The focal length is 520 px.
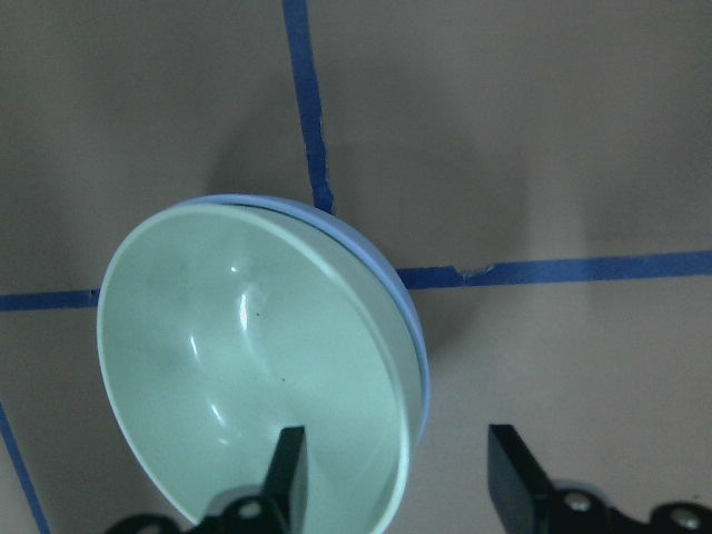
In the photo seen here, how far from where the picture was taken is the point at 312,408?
0.789ft

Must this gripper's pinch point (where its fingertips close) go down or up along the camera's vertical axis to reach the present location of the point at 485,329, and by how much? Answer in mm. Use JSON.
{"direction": "up", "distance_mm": 30}

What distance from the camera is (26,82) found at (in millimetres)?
247

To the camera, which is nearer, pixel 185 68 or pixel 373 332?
pixel 373 332

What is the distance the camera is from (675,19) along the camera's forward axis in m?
0.17

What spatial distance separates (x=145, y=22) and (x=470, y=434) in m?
0.24

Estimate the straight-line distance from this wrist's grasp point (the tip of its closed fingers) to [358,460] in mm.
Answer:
68

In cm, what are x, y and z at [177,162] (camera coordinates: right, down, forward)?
(-8.4, -4.8, 24.0)

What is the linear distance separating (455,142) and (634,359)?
0.12 m

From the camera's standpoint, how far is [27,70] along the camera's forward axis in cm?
24.4

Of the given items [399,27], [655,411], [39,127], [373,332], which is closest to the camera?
[373,332]

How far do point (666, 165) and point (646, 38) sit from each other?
0.04 meters

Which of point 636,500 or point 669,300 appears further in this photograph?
point 636,500

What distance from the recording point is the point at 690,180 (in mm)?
189

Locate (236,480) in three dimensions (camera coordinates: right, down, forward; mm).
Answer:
(-54, 94, 228)

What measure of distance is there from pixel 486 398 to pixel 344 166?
123 mm

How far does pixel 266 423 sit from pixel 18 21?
0.22m

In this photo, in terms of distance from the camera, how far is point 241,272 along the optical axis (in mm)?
230

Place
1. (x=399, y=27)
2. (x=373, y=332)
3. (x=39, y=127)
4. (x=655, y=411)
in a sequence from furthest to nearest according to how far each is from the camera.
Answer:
(x=39, y=127) → (x=655, y=411) → (x=399, y=27) → (x=373, y=332)

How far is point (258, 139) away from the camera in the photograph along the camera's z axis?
226 millimetres

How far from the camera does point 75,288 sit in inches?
10.97

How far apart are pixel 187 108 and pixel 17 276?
0.485 ft

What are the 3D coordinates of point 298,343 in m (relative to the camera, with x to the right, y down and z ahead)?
(-0.027, 0.035, 0.238)

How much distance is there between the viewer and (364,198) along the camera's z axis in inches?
8.75

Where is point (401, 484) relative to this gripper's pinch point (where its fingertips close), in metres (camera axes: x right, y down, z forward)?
(0.002, 0.014, 0.009)

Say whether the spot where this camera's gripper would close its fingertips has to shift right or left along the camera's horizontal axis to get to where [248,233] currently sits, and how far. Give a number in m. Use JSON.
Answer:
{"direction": "left", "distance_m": 0.057}
